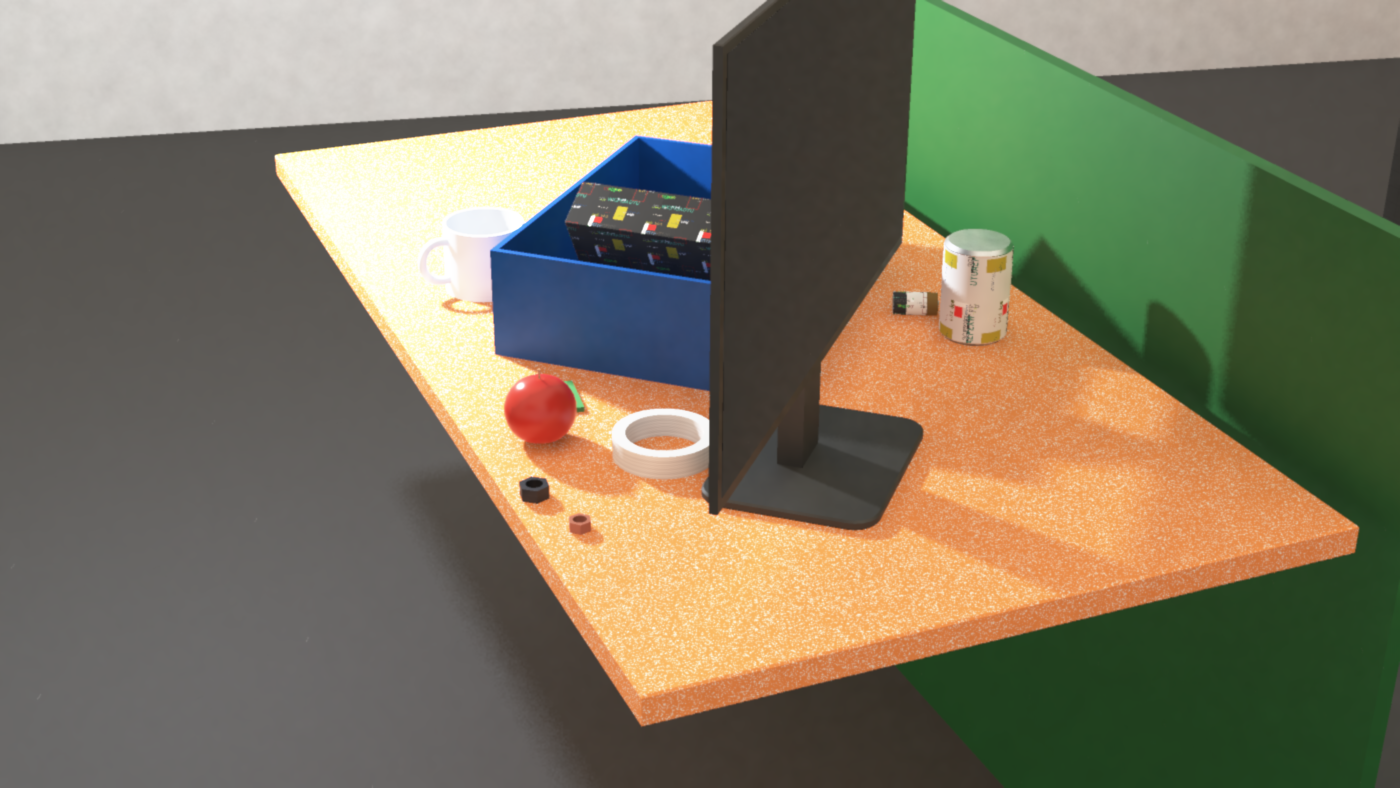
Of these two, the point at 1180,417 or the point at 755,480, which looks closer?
the point at 755,480

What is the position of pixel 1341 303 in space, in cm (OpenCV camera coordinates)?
(59.7, -8.4, 180.6)

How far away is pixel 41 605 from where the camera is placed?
298.5 centimetres

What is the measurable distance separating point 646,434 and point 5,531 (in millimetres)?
1692

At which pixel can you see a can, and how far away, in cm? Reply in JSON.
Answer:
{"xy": [975, 287], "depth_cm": 206.7}

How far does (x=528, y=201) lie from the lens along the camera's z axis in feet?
8.170

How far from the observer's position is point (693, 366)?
6.538 feet

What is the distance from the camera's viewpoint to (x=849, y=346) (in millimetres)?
2099

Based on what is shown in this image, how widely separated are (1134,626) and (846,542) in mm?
639

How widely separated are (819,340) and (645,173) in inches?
25.79

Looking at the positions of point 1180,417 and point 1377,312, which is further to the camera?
point 1180,417

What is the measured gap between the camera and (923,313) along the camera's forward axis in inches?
85.22

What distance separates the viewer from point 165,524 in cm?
320.8

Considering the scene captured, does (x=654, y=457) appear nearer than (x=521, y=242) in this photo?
Yes

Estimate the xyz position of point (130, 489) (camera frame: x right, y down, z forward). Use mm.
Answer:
(-972, 163, 3314)

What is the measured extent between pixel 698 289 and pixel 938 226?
641mm

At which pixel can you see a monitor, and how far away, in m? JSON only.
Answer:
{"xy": [804, 253], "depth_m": 1.677}

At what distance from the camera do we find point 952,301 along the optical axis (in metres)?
2.087

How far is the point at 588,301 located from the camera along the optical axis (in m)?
2.005
